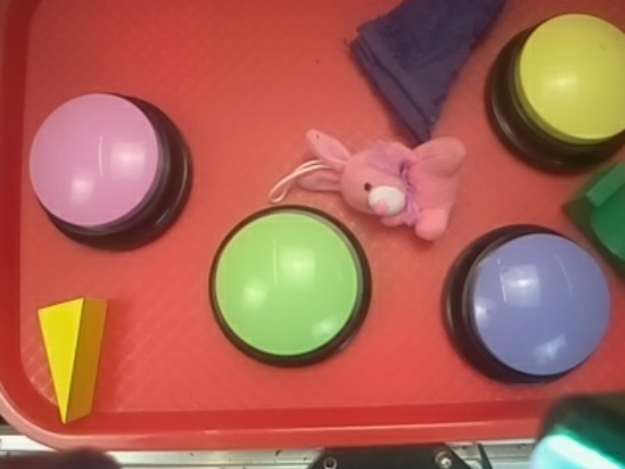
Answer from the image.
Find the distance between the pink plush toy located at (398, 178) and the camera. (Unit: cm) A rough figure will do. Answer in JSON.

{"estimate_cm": 28}

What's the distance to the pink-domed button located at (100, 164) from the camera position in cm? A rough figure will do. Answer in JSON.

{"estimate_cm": 29}

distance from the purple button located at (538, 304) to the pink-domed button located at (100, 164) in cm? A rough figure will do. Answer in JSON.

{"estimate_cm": 24}

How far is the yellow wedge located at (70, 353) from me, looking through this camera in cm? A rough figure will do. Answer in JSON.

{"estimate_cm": 28}

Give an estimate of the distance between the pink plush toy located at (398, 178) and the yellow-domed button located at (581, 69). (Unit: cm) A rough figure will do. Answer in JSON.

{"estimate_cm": 11}

